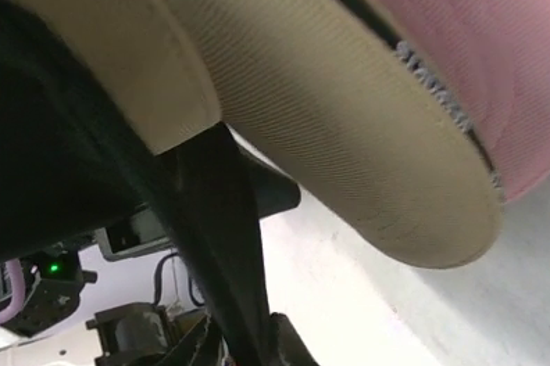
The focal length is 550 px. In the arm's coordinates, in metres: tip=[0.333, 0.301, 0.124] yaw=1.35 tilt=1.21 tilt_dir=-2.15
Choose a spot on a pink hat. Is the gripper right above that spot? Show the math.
Pink hat: at (500, 3)
Going straight down, the gripper lands at: (543, 254)
Error right in the picture: about 0.031 m, after correcting for the viewing angle (in raw pixels, the point is left of the landing spot)
Error up in the picture: about 0.083 m
Picture right, in the arm's axes = (cos(yaw), sin(yaw)) = (cos(1.35), sin(1.35)) = (0.219, 0.976)
Picture up, in the arm's axes = (-sin(yaw), cos(yaw)) = (-0.976, 0.219)
Move = error right * picture right + error up * picture up = 0.031 * (0.219, 0.976) + 0.083 * (-0.976, 0.219) = (-0.074, 0.048) m
New position = tip + move = (0.333, 0.301) + (-0.074, 0.048) = (0.259, 0.349) m
Length of the move = sqrt((-0.074)^2 + 0.048^2) = 0.088 m
Lined up (within 0.02 m)? 0.088 >= 0.02, so no
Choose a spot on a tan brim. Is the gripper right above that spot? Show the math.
Tan brim: at (306, 82)
Going straight down, the gripper lands at: (543, 254)
Error right in the picture: about 0.024 m, after correcting for the viewing angle (in raw pixels, the point is left of the landing spot)
Error up in the picture: about 0.070 m
Picture right, in the arm's axes = (cos(yaw), sin(yaw)) = (cos(1.35), sin(1.35)) = (0.219, 0.976)
Picture up, in the arm's axes = (-sin(yaw), cos(yaw)) = (-0.976, 0.219)
Move = error right * picture right + error up * picture up = 0.024 * (0.219, 0.976) + 0.070 * (-0.976, 0.219) = (-0.063, 0.039) m
New position = tip + move = (0.333, 0.301) + (-0.063, 0.039) = (0.270, 0.340) m
Length of the move = sqrt((-0.063)^2 + 0.039^2) = 0.074 m
Lined up (within 0.02 m)? 0.074 >= 0.02, so no
